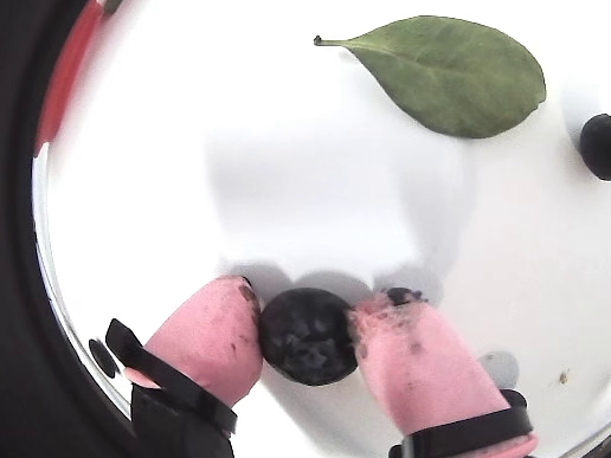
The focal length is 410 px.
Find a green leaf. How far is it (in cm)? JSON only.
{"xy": [451, 75], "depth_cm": 12.2}
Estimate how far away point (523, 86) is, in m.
0.121
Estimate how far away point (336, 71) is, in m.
0.122
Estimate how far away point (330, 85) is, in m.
0.122
